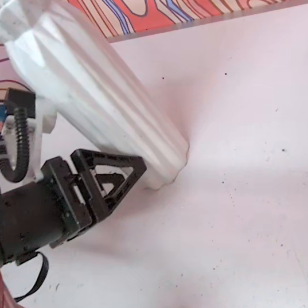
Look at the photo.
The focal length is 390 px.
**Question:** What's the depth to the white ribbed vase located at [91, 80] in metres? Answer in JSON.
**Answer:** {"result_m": 0.373}

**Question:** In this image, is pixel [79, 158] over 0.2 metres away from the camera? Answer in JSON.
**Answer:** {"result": true}

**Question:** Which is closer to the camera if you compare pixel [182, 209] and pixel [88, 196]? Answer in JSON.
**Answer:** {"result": "pixel [88, 196]"}

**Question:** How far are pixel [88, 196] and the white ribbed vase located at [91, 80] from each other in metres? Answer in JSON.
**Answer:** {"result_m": 0.101}

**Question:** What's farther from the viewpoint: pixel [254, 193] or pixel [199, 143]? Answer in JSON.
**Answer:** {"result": "pixel [199, 143]"}

